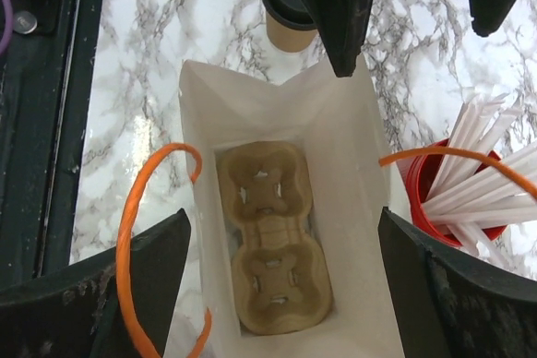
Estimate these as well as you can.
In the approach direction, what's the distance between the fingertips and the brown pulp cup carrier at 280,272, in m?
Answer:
0.097 m
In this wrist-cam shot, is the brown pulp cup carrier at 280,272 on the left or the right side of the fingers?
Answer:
Left
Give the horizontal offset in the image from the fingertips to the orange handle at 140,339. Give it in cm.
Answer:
3.8 cm left
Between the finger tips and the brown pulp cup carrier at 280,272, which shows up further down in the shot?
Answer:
The brown pulp cup carrier at 280,272
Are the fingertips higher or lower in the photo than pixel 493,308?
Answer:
Higher
